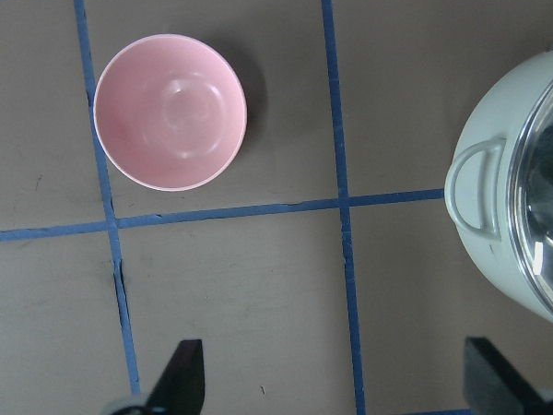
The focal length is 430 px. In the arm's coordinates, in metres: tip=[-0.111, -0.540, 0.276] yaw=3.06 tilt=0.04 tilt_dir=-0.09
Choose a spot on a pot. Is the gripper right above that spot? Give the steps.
Pot: pixel (517, 186)
Where the gripper would land: (320, 223)
Error right in the picture ~ 0.132 m
Error up in the picture ~ 0.048 m
Picture right, in the arm's axes = (cos(yaw), sin(yaw)) = (cos(3.06), sin(3.06)) = (-0.997, 0.082)
Picture up, in the arm's axes = (-sin(yaw), cos(yaw)) = (-0.082, -0.997)
Move = error right * picture right + error up * picture up = 0.132 * (-0.997, 0.082) + 0.048 * (-0.082, -0.997) = (-0.136, -0.037) m
New position = tip + move = (-0.111, -0.540) + (-0.136, -0.037) = (-0.247, -0.577) m
Length of the move = sqrt((-0.136)**2 + (-0.037)**2) = 0.141 m
Lined up (within 0.02 m)? 0.141 >= 0.02, so no
